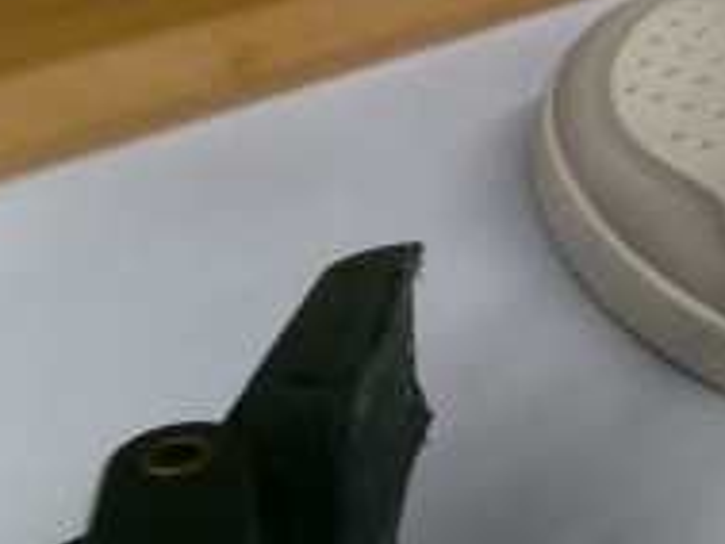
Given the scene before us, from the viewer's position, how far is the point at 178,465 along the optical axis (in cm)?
7.3

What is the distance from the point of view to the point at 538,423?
0.488ft

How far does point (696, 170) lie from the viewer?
135 millimetres

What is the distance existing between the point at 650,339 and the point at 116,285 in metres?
0.10

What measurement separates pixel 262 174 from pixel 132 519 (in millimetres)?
128

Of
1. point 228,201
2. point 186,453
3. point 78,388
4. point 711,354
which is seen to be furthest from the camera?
point 228,201

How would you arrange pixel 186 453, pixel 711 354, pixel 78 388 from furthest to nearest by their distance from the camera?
pixel 78 388
pixel 711 354
pixel 186 453

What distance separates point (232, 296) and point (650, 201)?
83 mm

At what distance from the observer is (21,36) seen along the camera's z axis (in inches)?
8.34

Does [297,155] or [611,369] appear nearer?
[611,369]

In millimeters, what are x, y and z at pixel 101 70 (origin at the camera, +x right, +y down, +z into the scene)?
(-55, -44, 197)

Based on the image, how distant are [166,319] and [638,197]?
0.09 m

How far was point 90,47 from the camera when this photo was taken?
0.21 meters

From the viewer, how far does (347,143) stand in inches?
7.50

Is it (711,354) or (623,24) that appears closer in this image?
(711,354)

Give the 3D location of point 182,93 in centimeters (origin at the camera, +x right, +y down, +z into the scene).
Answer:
(-3.8, -3.9, 19.3)

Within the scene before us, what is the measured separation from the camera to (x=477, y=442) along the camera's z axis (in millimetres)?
148

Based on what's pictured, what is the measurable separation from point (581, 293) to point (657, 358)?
2.0 cm

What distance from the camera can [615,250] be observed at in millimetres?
148

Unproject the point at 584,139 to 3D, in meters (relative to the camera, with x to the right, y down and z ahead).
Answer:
(0.043, -0.026, 0.158)

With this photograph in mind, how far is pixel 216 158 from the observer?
0.19 metres

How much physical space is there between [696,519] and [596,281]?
48 mm

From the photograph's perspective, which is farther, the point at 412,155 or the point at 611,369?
the point at 412,155
